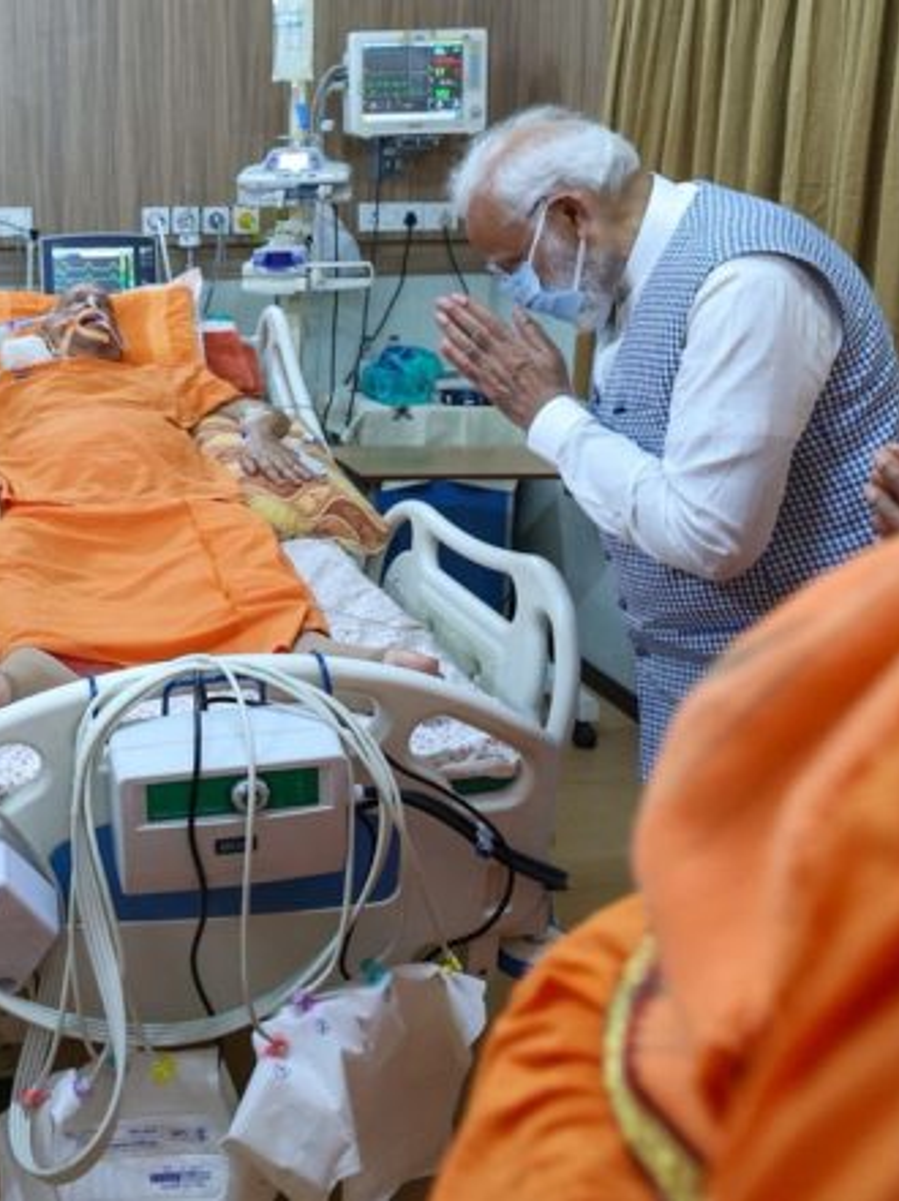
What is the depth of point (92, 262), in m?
4.211
